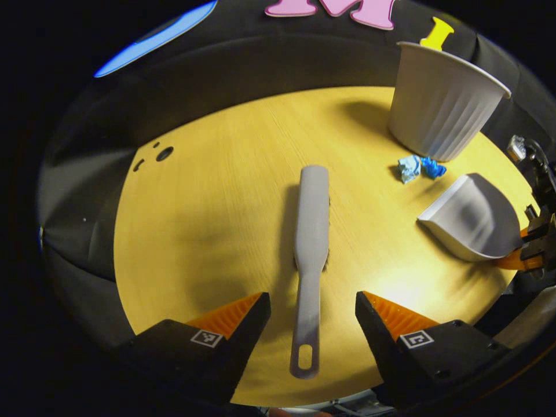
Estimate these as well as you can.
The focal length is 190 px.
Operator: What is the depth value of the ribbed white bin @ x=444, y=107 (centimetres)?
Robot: 15.6cm.
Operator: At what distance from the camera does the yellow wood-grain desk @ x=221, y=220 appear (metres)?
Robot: 0.271m.
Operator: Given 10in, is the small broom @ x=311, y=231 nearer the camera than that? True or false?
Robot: True.
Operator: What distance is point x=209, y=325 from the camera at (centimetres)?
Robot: 8.4cm.
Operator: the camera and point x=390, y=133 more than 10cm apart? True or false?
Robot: True.
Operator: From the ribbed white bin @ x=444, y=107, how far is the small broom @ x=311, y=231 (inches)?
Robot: 11.9in.
